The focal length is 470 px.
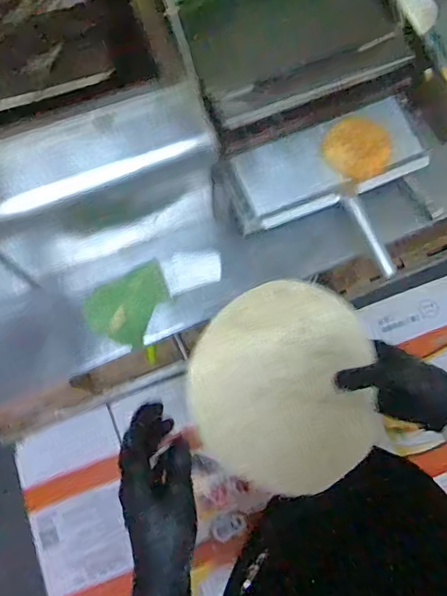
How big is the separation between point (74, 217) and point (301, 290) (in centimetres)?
46.4

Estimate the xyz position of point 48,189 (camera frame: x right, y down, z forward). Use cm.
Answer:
(-22.6, -14.0, 60.2)

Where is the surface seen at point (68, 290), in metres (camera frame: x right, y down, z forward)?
(-0.273, -0.013, 0.824)

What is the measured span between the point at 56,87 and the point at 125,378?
3.060 ft

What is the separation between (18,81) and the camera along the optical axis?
615 mm

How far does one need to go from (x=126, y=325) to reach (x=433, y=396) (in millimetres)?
492

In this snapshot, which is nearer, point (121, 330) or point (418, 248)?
point (121, 330)

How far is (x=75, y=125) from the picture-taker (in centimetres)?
56.7

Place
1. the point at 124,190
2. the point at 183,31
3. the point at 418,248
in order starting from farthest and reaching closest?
the point at 418,248 > the point at 124,190 > the point at 183,31

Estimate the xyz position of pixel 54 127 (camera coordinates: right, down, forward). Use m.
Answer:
(-0.204, -0.206, 0.564)

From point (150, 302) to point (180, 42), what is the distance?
40.4 centimetres

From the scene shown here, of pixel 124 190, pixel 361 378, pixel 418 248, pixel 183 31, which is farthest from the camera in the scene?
pixel 418 248

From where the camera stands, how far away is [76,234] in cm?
80.2

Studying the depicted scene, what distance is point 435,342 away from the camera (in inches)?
63.31

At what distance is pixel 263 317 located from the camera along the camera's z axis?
19.95 inches

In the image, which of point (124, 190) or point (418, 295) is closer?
point (124, 190)

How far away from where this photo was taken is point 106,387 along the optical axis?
1405 millimetres

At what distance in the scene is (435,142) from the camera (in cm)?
79.0

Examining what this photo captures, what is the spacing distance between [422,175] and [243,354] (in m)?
0.510

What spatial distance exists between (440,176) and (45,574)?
1509 mm

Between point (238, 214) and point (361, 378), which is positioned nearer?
point (361, 378)

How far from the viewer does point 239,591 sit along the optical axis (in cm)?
44.5

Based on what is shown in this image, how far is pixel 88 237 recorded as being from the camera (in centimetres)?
80.9
